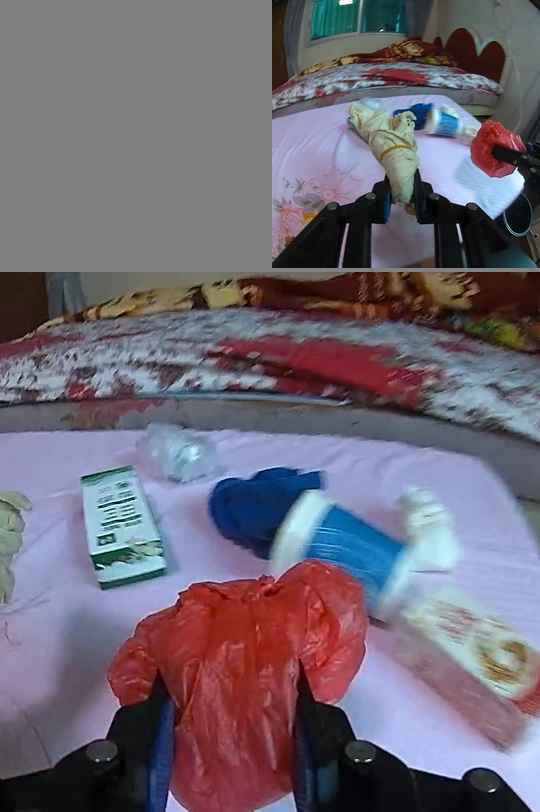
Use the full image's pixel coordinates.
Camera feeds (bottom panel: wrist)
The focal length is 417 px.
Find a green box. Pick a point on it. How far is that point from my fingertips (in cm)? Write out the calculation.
Where the fingertips would meet: pixel (231, 678), depth ≈ 12.9 cm
Green box: pixel (121, 527), depth ≈ 31.1 cm
Forward = object depth − fingertip depth = 31.1 − 12.9 = 18.2 cm
Right of the fingertips ≈ -8.2 cm
Down from the fingertips ≈ -6.4 cm
Straight-line distance = √(forward² + right² + down²) = √(18.2² + (-8.2)² + (-6.4)²) = 21.0 cm
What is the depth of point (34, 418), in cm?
62.5
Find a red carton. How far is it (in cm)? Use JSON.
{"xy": [481, 661], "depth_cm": 20.1}
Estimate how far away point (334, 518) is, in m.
0.260
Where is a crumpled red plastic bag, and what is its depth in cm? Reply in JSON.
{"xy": [247, 674], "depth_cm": 10.2}
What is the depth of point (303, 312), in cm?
106.2
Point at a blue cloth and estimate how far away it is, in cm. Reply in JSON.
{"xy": [257, 504], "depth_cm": 30.6}
